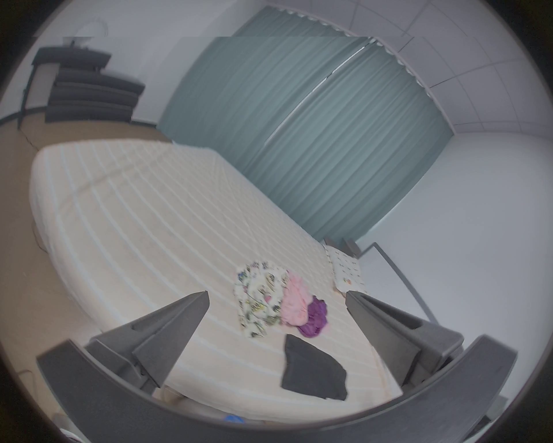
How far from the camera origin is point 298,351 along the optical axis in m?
0.41

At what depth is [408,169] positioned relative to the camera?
141.8cm

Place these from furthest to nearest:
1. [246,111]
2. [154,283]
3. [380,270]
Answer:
[246,111] → [380,270] → [154,283]

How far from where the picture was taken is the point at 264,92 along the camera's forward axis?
1.38 meters

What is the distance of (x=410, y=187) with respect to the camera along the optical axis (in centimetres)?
148.4

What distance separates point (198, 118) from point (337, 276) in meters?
2.37

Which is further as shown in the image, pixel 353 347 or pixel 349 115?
pixel 349 115

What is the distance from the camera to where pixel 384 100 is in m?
1.18

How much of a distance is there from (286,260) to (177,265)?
58.6cm

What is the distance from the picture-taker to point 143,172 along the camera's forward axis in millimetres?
502

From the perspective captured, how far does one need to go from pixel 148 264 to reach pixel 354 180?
189.2 centimetres

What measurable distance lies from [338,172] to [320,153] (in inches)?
11.75

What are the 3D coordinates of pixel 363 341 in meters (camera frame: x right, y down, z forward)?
(0.557, 0.759, 0.707)

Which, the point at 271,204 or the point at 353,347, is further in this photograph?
the point at 271,204

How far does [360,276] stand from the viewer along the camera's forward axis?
1.25 m

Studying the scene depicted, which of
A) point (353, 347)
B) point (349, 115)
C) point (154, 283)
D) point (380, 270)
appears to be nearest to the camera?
point (154, 283)

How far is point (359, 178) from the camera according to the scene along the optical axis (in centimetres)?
157.4

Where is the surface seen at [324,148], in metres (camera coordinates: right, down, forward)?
(0.549, -0.814, 1.522)

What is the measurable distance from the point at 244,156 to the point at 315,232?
1.30 meters

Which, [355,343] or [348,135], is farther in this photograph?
[348,135]

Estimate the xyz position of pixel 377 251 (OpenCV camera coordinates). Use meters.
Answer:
(1.079, 0.312, 1.377)

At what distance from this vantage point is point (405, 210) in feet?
4.55

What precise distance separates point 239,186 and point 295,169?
2.573 feet
